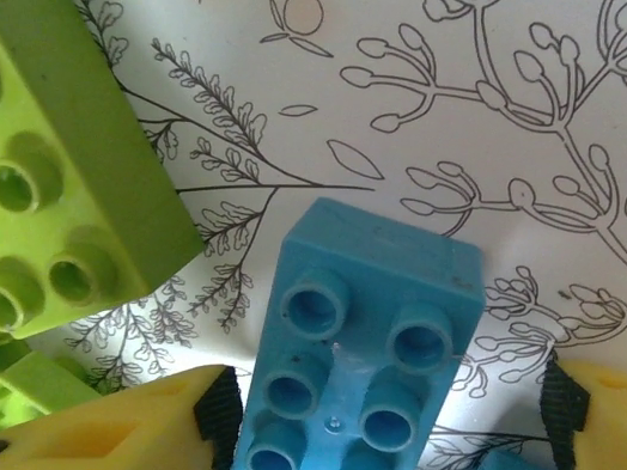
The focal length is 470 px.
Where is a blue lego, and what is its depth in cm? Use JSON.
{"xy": [359, 337], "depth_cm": 7.4}
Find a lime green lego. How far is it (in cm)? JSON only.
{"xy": [72, 193], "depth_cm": 7.2}
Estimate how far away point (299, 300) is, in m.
0.072
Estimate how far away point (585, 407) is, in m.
0.075
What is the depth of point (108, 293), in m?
0.075
